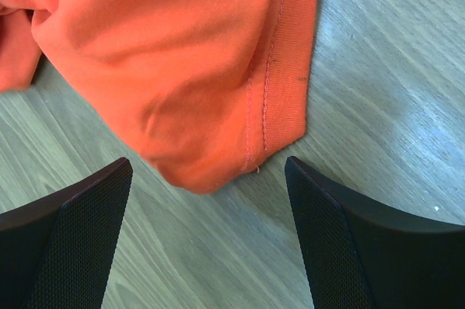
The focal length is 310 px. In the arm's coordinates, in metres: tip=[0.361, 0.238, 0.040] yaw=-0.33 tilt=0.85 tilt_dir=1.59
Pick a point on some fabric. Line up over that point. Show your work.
Fabric: pixel (182, 33)
Going straight down, the gripper lands at: (212, 161)
Error right in the image ≈ -0.005 m
Error up in the image ≈ 0.061 m
Image right, in the arm's axes = (cos(yaw), sin(yaw)) = (cos(-0.33), sin(-0.33)) = (0.946, -0.324)
Image up, in the arm's axes = (-sin(yaw), cos(yaw)) = (0.324, 0.946)
Move = error right × image right + error up × image up = -0.005 × (0.946, -0.324) + 0.061 × (0.324, 0.946) = (0.015, 0.059) m
Goal = tip + move = (0.361, 0.238) + (0.015, 0.059) = (0.376, 0.297) m
Length of the move = √(0.015² + 0.059²) = 0.061 m
Lined up to begin with (within 0.02 m)? 0.061 ≥ 0.02, so no
